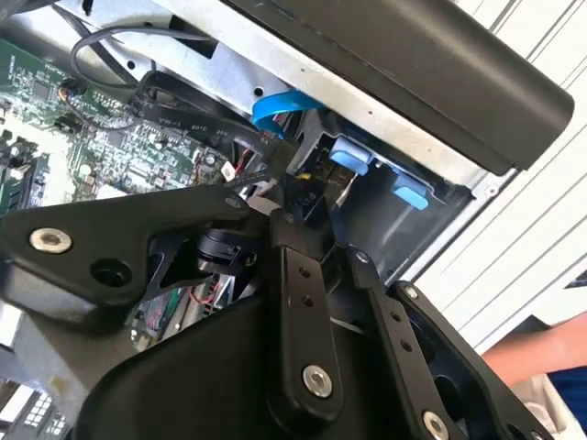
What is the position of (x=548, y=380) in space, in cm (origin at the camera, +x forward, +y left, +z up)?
(60.5, -43.1, -27.4)

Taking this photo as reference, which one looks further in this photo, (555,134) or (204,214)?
(555,134)

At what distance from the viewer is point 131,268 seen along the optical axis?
72mm

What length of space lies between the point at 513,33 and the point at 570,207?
7.05 inches

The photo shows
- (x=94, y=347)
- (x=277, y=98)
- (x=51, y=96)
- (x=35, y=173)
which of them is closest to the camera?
(x=94, y=347)

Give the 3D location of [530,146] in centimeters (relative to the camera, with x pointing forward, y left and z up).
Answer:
(13.4, -8.9, 2.7)

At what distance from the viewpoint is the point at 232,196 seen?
0.12 meters

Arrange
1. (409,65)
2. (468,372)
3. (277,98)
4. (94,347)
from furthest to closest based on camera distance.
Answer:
(277,98)
(409,65)
(468,372)
(94,347)

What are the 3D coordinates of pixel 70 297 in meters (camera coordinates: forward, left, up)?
(0.062, 0.039, -0.014)

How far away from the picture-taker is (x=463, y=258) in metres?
0.37

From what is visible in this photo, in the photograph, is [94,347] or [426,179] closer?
[94,347]

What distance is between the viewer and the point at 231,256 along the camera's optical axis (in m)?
0.11

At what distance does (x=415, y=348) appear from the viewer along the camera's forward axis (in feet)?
0.29

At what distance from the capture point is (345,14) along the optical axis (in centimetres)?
11.3

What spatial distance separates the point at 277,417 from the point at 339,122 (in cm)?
11.7

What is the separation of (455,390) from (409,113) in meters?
0.09

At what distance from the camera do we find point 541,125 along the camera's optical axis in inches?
5.16

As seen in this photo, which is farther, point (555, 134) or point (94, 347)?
point (555, 134)

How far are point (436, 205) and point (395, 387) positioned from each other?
11.2 cm

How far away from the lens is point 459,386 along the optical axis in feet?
0.31

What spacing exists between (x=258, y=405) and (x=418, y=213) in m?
0.15

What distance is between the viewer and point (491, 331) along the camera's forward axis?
0.43 meters
